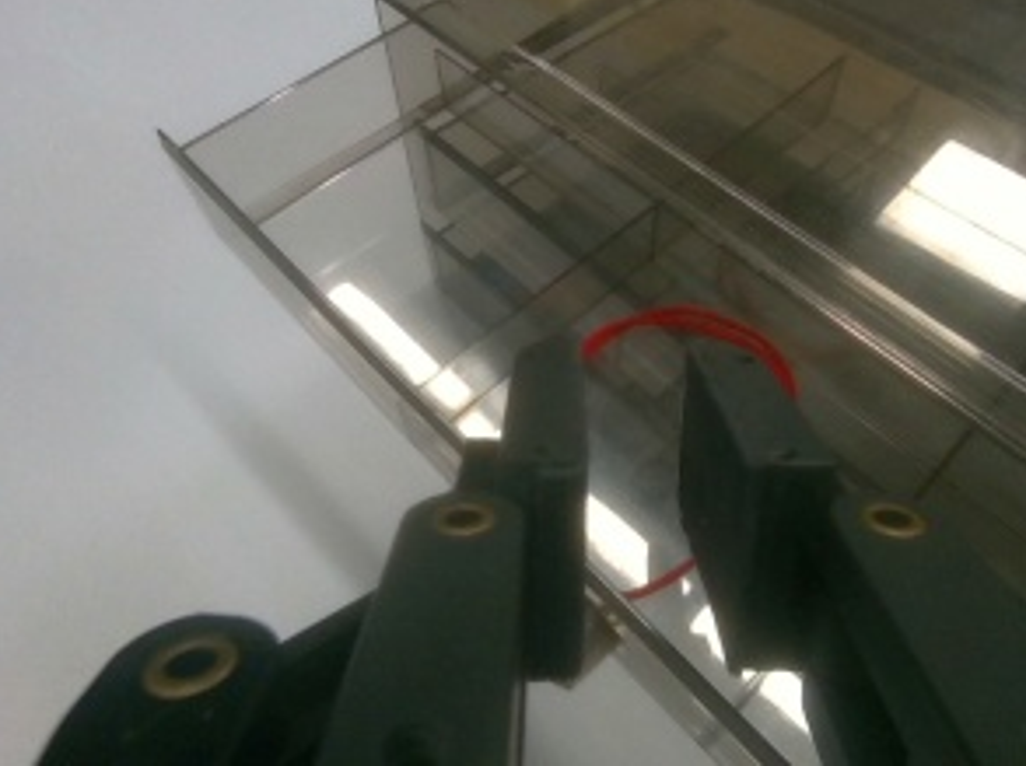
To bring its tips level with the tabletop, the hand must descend 11 cm.
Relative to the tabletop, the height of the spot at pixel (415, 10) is 11 cm.
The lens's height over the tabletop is 21 cm.
